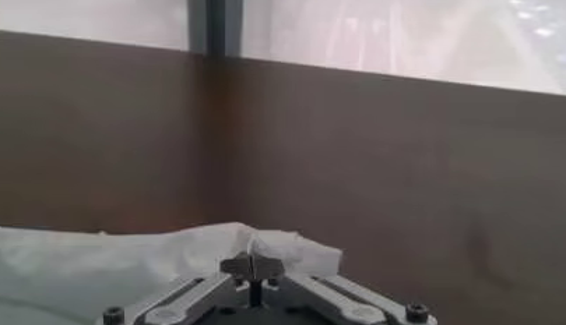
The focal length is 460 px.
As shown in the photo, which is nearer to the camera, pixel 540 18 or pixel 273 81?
pixel 273 81

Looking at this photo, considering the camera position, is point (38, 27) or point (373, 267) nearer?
point (373, 267)

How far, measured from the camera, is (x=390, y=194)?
41.1 cm

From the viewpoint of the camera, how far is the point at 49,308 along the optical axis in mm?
273

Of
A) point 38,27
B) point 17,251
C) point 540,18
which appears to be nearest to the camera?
point 17,251

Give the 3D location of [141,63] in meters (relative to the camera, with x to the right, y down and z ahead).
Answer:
(-0.195, -0.137, 0.615)

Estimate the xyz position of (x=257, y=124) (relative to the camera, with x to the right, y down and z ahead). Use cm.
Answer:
(-2.8, -4.1, 49.7)

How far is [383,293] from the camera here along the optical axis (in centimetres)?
31.7

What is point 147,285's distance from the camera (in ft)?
0.912

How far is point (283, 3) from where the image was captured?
0.807 m

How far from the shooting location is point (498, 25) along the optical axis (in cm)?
77.7

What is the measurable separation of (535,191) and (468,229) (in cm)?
9.3

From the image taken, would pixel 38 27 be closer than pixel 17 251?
No

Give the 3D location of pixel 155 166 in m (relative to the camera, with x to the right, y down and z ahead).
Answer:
(-0.119, 0.004, 0.419)

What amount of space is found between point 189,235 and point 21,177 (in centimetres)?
19.1

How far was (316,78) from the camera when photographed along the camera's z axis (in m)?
0.604

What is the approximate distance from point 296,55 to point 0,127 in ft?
1.751

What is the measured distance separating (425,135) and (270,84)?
0.642ft

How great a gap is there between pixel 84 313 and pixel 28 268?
1.84 inches

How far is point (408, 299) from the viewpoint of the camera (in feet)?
1.036

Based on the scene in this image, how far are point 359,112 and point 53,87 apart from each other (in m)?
0.372

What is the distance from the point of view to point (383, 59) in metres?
0.830

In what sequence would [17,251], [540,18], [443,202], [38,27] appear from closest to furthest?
[17,251]
[443,202]
[540,18]
[38,27]
